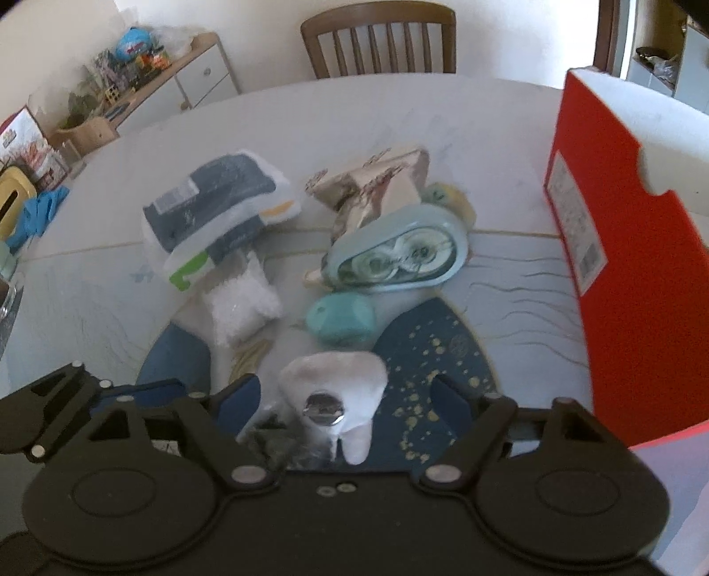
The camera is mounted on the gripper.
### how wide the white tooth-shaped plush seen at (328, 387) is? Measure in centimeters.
Looks like 4.5 cm.

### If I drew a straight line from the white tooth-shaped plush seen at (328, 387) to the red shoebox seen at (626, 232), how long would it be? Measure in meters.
Roughly 0.161 m.

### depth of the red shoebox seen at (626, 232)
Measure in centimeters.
11.3 cm, roughly.

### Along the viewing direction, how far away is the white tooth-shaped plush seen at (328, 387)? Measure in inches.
Around 5.5 in.

